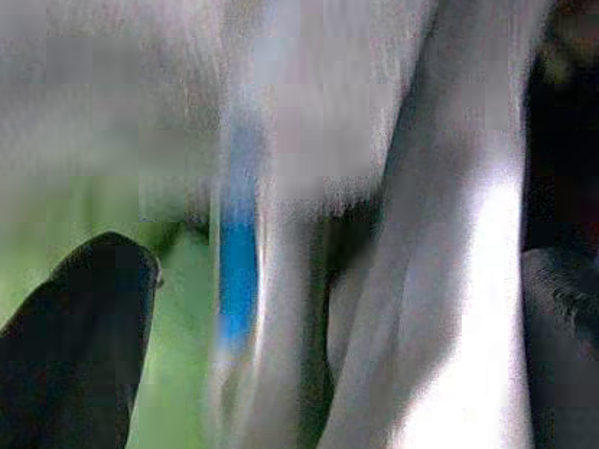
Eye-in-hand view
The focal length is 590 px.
**Question:** Quick one: depth of the white garment @ (420, 376)? Answer in a sentence.
**Answer:** The white garment @ (420, 376) sits about 88 mm away.

**Question:** Roughly how far is the spot at pixel (505, 420) from the white garment @ (420, 376) in the actual scene? Answer in a sentence.
**Answer:** It comes to 14 mm.

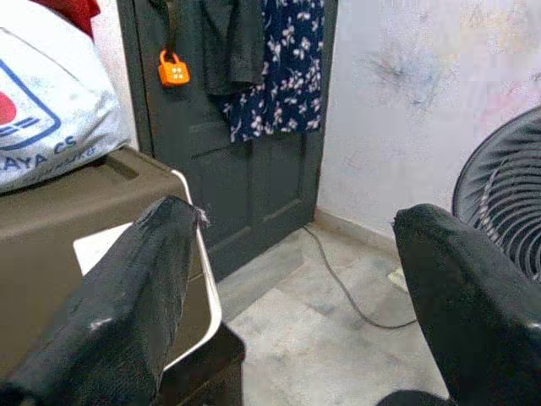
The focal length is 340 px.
**Question:** Quick one: depth of the blue floral cloth @ (292, 58)? Answer in a sentence.
**Answer:** The blue floral cloth @ (292, 58) sits about 1021 mm away.

**Question:** Roughly how far is the orange padlock @ (173, 68) from the spot at pixel (34, 266) in the actual scene? Answer in a sentence.
**Answer:** It comes to 631 mm.

